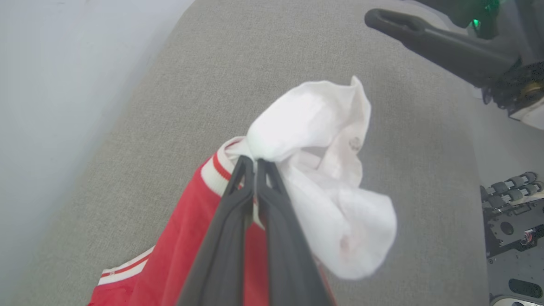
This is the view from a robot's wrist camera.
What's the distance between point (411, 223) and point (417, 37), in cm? 20.2
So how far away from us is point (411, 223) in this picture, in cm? 25.6
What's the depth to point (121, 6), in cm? 43.1
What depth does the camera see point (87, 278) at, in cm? 23.9
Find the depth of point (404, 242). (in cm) 24.8
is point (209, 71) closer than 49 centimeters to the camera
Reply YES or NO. YES
